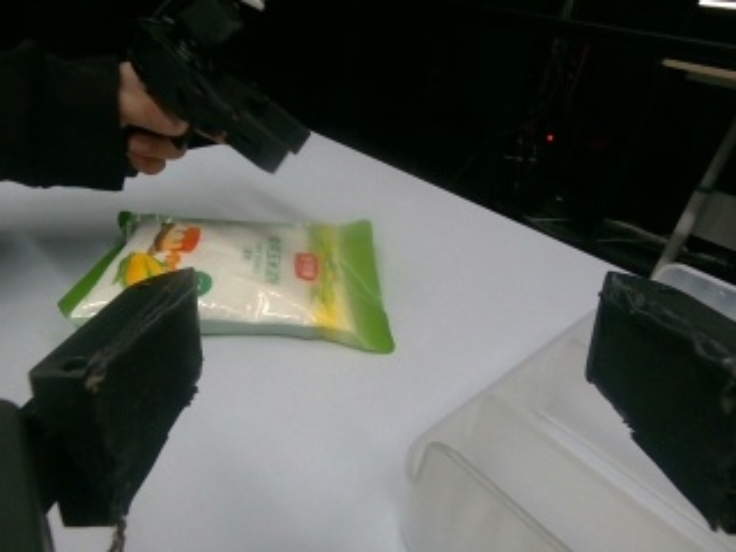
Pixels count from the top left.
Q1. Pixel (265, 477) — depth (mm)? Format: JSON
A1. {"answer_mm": 259}

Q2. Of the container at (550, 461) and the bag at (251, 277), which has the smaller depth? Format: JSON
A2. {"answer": "container"}

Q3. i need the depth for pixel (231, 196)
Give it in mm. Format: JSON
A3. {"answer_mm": 540}

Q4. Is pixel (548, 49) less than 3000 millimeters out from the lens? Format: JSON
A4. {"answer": true}

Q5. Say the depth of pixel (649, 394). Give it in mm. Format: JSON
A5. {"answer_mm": 83}

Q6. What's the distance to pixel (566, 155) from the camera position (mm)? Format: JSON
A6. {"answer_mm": 2114}

